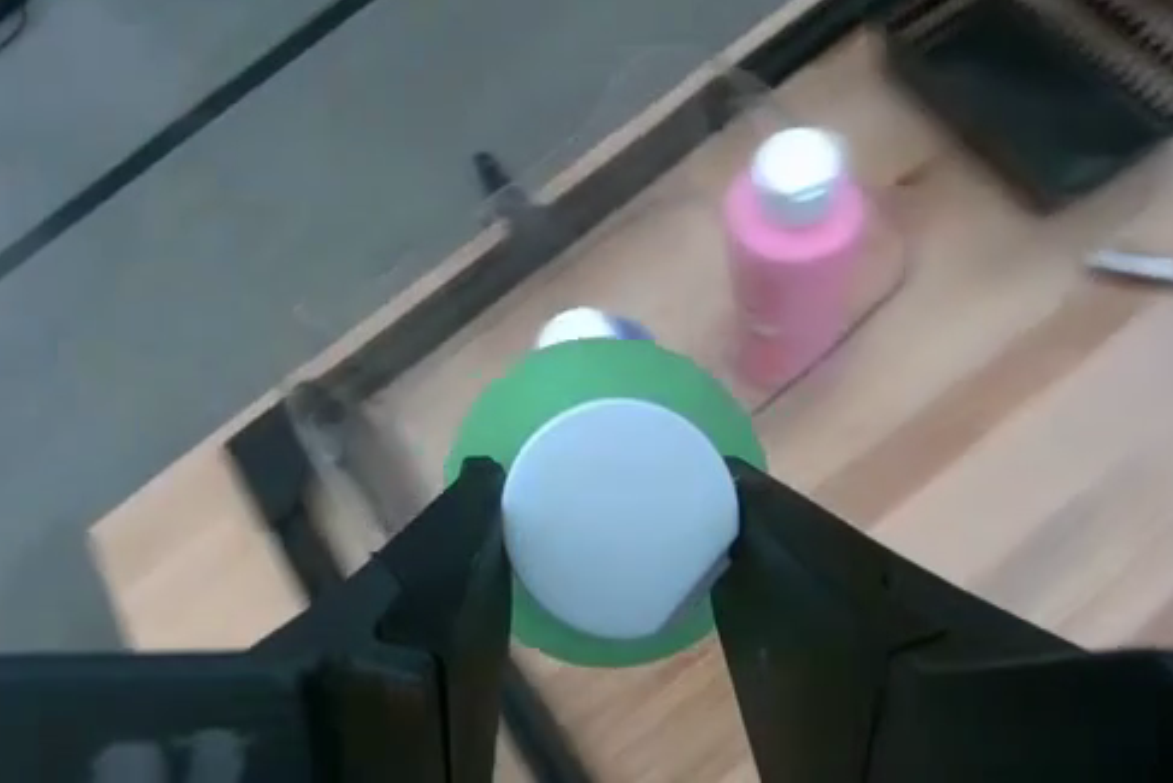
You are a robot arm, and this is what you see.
Give me the width of the white cap located at (617, 492), please. [centimetres] Return JSON. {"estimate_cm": 2.6}
Tell me the distance from the viewpoint to the white cap located at (617, 492). [centimetres] Return JSON. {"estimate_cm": 8.9}
